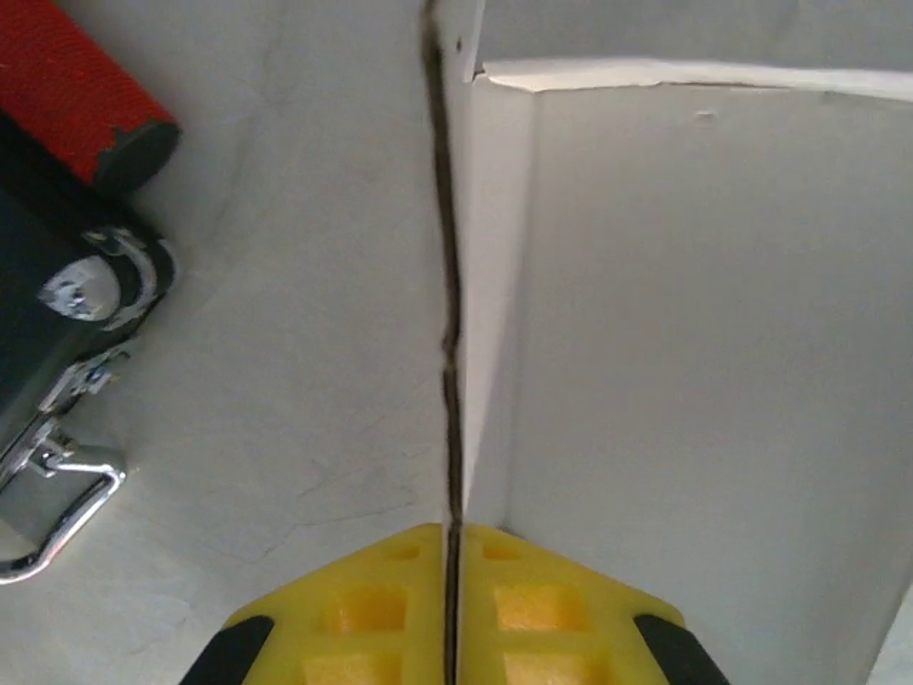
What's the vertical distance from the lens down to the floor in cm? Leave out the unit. 22.2
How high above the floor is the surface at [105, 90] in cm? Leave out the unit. 3.0
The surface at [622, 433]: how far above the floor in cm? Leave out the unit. 0.0
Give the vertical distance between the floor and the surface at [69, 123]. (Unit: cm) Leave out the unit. 3.7
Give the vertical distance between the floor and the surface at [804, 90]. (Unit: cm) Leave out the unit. 0.0
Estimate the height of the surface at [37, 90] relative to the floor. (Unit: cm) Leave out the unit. 3.7
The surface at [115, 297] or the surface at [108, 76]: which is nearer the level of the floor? surface at [108, 76]
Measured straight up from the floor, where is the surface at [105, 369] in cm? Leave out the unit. 3.4
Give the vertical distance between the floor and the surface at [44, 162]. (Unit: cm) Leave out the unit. 3.4
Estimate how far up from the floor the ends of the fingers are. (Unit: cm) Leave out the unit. 14.6
